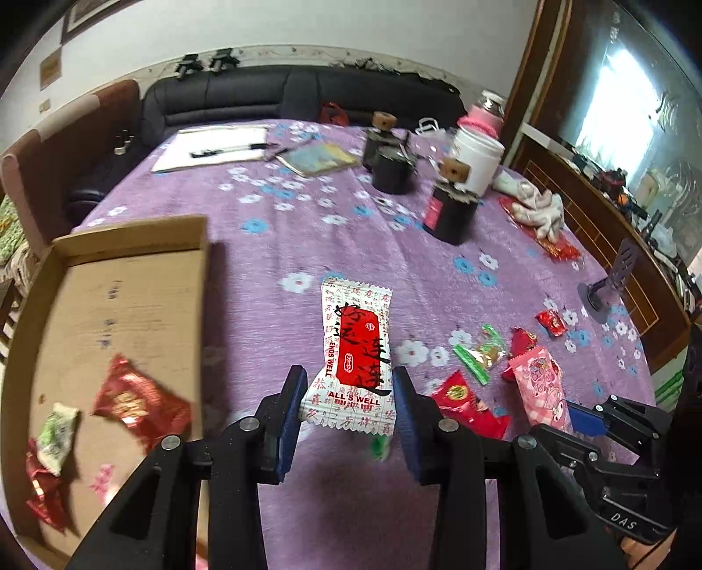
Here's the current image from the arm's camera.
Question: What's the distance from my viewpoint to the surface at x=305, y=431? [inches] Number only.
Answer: 6.2

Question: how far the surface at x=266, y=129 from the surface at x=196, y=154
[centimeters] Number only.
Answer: 17.1

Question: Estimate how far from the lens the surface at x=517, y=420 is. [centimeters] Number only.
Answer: 17.8

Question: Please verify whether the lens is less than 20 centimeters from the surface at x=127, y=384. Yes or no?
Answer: yes

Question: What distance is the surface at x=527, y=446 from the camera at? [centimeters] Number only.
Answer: 6.0

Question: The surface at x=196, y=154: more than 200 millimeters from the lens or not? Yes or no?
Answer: yes

